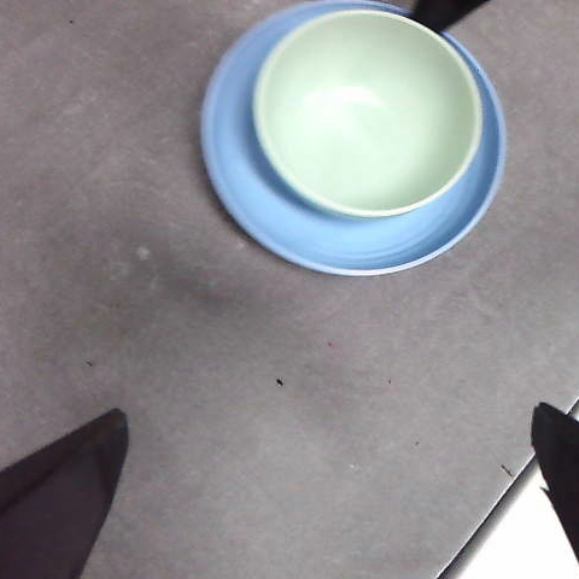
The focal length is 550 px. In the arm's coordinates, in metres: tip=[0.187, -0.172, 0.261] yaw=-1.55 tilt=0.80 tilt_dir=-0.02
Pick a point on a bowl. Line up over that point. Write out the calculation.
Bowl: at (366, 109)
Spot straight below the gripper: (322, 502)
Offset right in the image: about 0.033 m
Offset up in the image: about 0.285 m
Image right, in the arm's axes = (cos(yaw), sin(yaw)) = (cos(-1.55), sin(-1.55)) = (0.021, -1.000)
Image up, in the arm's axes = (-sin(yaw), cos(yaw)) = (1.000, 0.021)
Move = offset right * image right + offset up * image up = 0.033 * (0.021, -1.000) + 0.285 * (1.000, 0.021) = (0.286, -0.027) m
New position = tip + move = (0.187, -0.172) + (0.286, -0.027) = (0.473, -0.199) m
Length of the move = sqrt(0.286^2 + (-0.027)^2) = 0.287 m
Lined up before moving (within 0.02 m)? 0.287 >= 0.02, so no
